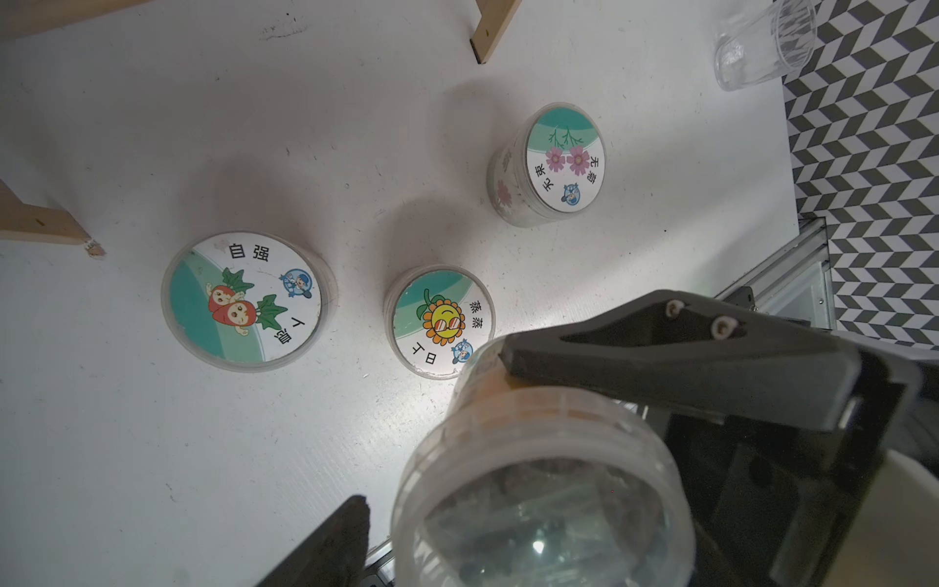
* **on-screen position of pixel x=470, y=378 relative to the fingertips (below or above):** above
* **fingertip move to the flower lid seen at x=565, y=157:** 56 mm to the right, 74 mm up and 236 mm forward
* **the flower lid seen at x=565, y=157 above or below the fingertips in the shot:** above
